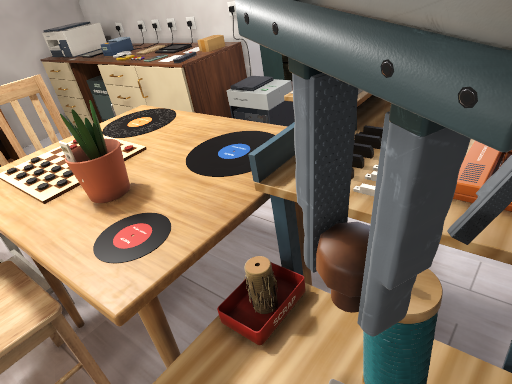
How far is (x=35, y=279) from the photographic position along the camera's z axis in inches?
66.05

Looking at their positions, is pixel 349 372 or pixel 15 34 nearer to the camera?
pixel 349 372

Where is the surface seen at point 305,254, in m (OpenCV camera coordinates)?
(0.029, 0.037, 0.220)

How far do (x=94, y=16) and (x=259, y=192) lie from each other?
129.71 inches

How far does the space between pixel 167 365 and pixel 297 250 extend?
427 millimetres

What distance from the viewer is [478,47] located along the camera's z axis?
2.93 inches

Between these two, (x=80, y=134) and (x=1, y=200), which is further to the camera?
(x=1, y=200)

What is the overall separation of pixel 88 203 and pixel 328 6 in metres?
1.005

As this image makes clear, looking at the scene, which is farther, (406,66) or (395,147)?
(395,147)

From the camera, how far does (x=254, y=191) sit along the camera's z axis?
2.999ft

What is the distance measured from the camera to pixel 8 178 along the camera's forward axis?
3.907ft

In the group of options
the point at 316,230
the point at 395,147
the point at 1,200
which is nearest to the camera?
the point at 395,147

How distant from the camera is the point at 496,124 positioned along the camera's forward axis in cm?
7.7

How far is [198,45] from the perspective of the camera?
2592 mm

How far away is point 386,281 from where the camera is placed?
0.154 meters

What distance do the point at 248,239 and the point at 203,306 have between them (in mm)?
458

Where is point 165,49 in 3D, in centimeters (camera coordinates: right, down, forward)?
(-62.7, -98.7, 255.5)

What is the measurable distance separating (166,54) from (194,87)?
44.7cm

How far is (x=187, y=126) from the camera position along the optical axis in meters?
1.374

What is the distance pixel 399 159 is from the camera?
0.396ft

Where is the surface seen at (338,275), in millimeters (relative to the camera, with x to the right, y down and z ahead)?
(41, 41, 181)

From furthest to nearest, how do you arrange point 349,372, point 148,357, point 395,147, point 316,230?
point 148,357
point 349,372
point 316,230
point 395,147

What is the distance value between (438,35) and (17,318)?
129.5cm
